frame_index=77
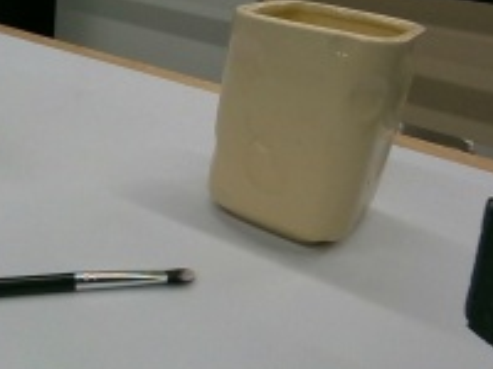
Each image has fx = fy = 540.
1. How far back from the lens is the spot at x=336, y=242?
about 29.4 centimetres
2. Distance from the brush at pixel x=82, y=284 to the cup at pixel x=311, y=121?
about 12.5 centimetres
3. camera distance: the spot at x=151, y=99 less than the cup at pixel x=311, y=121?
no
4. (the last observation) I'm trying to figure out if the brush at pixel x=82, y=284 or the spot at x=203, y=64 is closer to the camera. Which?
the brush at pixel x=82, y=284
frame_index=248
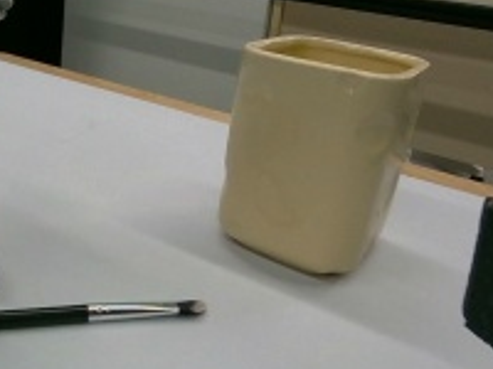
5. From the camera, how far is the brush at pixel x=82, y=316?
about 22.2 centimetres
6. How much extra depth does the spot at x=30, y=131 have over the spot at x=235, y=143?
about 13.6 centimetres
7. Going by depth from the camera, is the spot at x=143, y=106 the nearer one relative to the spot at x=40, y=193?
no
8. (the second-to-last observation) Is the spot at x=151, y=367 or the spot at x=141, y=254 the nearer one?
the spot at x=151, y=367
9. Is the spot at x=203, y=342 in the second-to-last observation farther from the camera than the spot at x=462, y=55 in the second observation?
no
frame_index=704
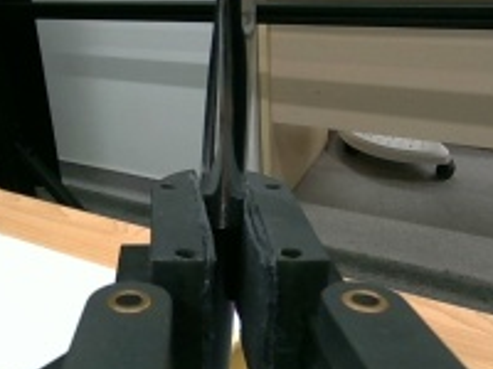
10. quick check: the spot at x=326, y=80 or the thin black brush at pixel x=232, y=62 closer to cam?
the thin black brush at pixel x=232, y=62
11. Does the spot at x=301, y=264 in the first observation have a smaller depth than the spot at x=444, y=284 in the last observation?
yes
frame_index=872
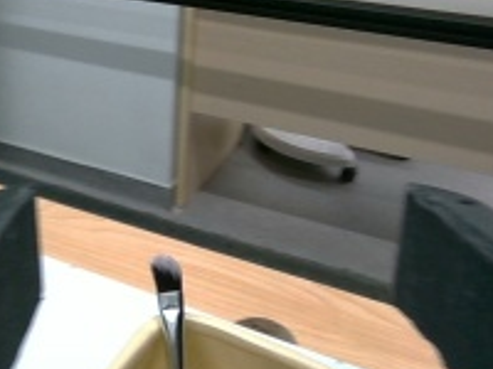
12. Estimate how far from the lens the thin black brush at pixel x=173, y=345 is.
about 19.5 centimetres
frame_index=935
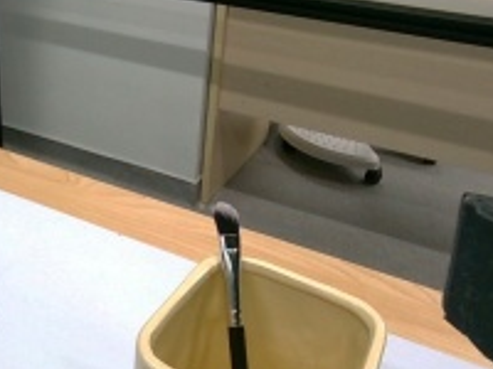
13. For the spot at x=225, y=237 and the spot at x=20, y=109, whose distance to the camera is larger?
the spot at x=20, y=109
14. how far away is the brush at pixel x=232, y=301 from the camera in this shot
about 23.0 centimetres
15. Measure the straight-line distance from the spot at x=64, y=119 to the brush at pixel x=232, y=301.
about 163.1 centimetres
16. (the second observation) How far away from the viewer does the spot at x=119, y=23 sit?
about 173.7 centimetres
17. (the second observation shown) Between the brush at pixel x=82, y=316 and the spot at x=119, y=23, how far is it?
about 166.5 centimetres
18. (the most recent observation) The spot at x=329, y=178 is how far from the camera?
about 192.0 centimetres
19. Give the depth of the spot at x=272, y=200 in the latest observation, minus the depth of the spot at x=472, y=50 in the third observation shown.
50.2 centimetres
